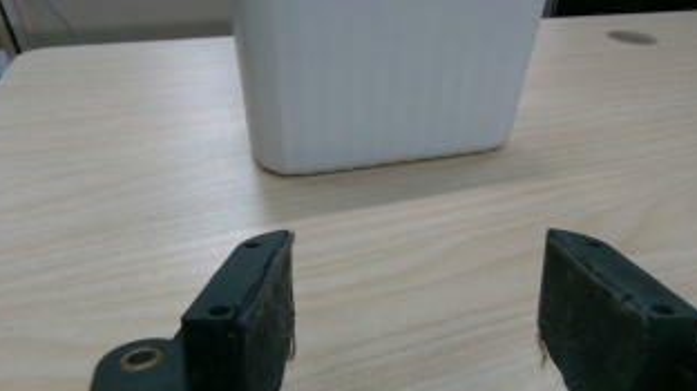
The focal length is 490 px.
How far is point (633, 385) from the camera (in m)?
0.071
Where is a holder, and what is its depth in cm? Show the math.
Location: (387, 63)
Edges: (240, 68), (526, 68)
Size in pixels = 526 - 240 = 286 px
Physical size ≈ 13.7 cm
Distance from the camera = focal length · physical size / size in pixels = 490 · 13.7 / 286 = 23.5 cm
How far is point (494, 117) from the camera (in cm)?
25.5
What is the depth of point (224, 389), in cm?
7.1
